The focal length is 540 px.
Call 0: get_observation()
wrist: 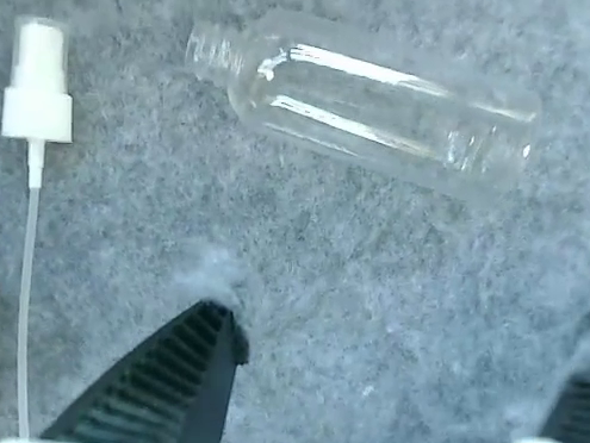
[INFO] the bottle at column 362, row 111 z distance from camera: 0.200 m
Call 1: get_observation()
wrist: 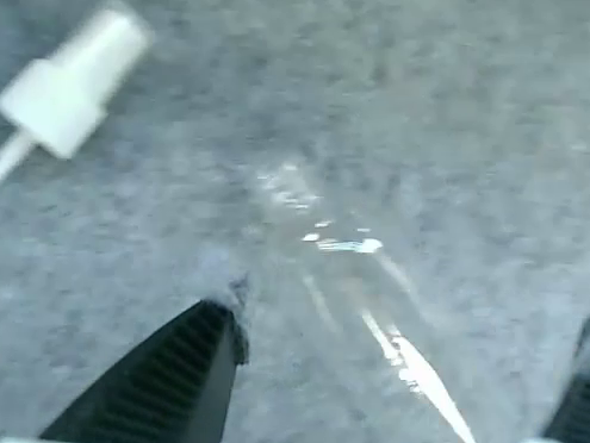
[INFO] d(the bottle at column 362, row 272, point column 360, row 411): 0.051 m
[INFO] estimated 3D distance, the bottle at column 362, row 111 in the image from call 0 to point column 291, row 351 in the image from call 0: 0.097 m
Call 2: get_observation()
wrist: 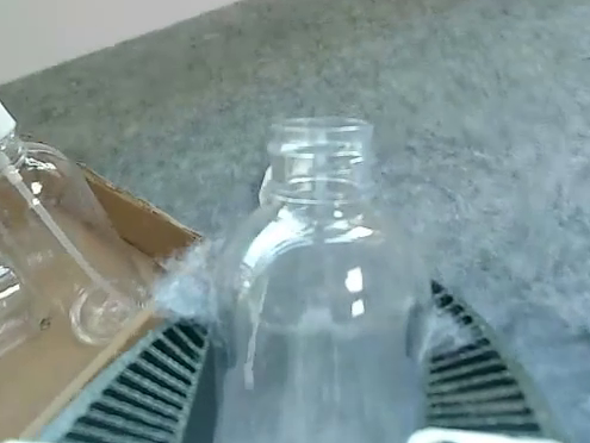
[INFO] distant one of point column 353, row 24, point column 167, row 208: point column 353, row 24
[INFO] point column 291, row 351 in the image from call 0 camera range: 0.214 m
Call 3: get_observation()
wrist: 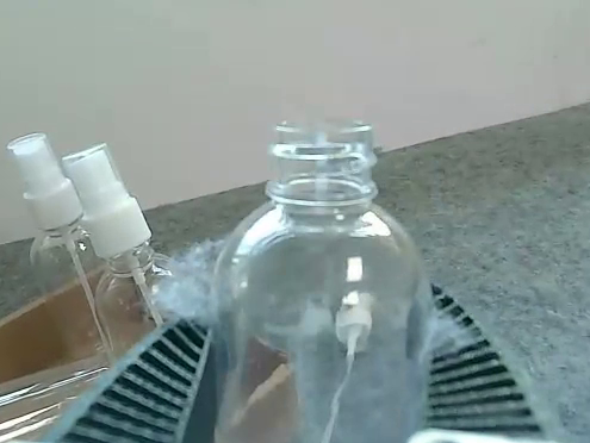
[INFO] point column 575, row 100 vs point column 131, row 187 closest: point column 131, row 187
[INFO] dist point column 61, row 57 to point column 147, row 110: 0.073 m
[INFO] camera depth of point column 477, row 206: 0.411 m
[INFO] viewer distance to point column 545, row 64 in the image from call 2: 0.339 m
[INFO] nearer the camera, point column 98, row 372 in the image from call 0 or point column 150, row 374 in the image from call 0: point column 150, row 374 in the image from call 0
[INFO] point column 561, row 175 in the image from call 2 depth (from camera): 0.280 m
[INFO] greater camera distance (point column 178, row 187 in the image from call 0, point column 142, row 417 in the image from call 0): point column 178, row 187 in the image from call 0
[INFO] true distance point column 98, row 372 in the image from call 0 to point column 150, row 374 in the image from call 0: 0.128 m
